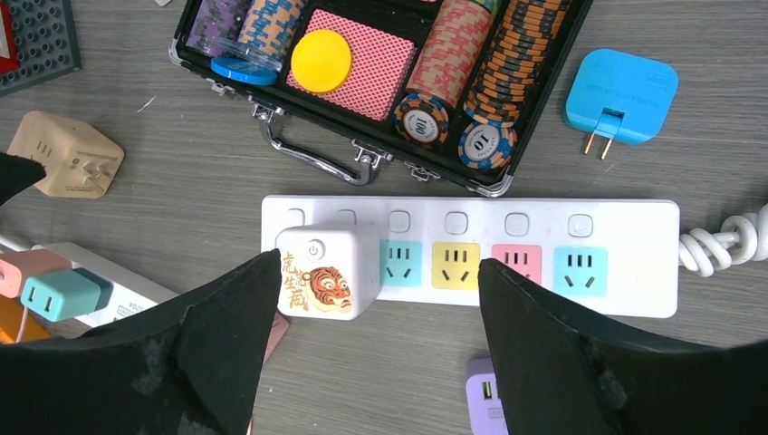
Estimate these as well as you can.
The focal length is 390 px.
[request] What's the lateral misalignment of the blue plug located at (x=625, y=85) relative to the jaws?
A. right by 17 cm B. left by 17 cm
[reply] A
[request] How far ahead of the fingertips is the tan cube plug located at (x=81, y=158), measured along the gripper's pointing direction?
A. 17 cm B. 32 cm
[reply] A
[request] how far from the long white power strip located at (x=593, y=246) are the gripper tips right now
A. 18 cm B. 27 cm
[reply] A
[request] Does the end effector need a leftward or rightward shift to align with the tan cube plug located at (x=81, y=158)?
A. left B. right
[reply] A
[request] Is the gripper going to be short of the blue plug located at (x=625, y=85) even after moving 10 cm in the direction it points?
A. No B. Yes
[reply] B
